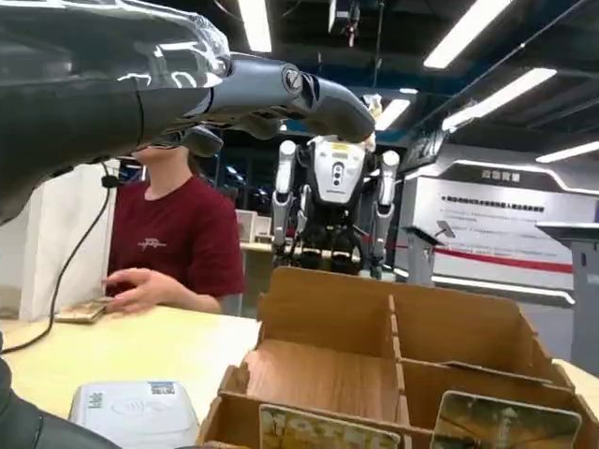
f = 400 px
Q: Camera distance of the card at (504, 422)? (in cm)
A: 17.7 centimeters.
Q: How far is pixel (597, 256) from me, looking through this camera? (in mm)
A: 1333 millimeters.
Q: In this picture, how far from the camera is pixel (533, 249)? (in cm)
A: 507.7 centimeters.
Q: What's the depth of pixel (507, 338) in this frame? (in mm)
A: 308 millimeters.
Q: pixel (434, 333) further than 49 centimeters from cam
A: No.
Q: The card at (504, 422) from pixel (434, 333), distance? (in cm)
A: 13.8 centimeters.
